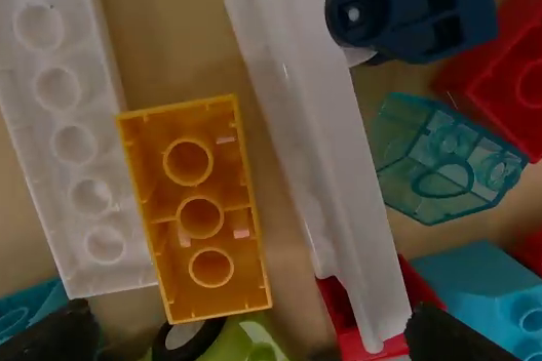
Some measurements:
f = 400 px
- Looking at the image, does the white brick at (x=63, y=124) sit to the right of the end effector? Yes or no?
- No
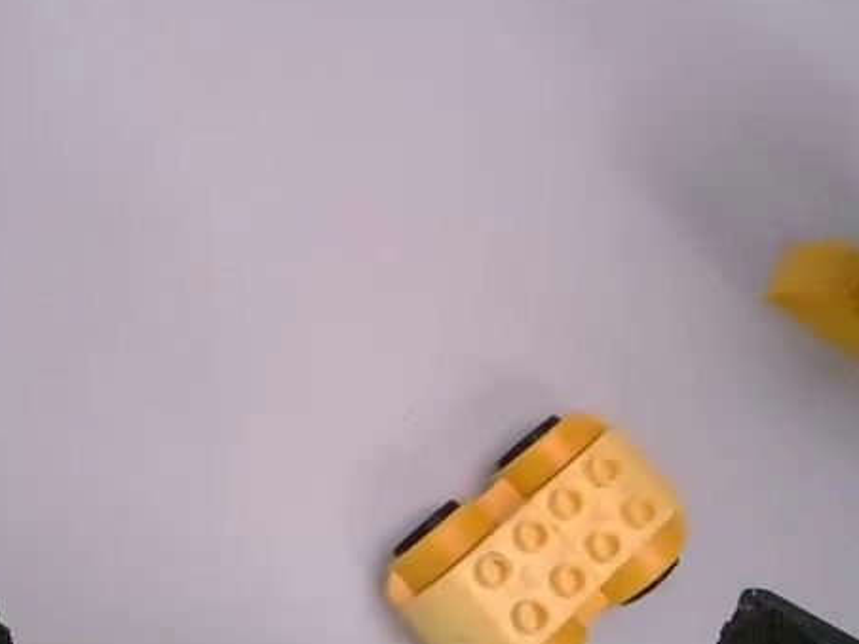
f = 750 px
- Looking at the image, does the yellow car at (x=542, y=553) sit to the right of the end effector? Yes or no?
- Yes
